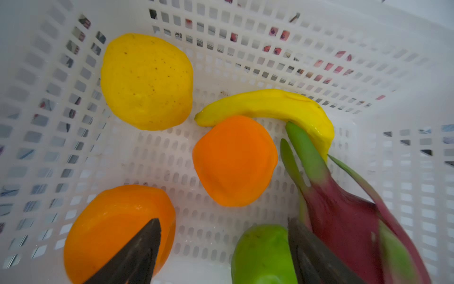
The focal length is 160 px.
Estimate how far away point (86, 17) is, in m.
0.116
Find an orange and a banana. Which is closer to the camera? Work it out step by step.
Orange: at (235, 153), depth ~ 13.2 cm
Banana: at (284, 105), depth ~ 16.4 cm
Comparison: 13.2 < 16.4
Closer: orange
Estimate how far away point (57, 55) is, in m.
0.105
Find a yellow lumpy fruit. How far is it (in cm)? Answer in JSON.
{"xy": [147, 74], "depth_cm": 11.3}
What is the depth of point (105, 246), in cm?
10.7
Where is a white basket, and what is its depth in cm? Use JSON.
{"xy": [73, 153], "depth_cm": 12.5}
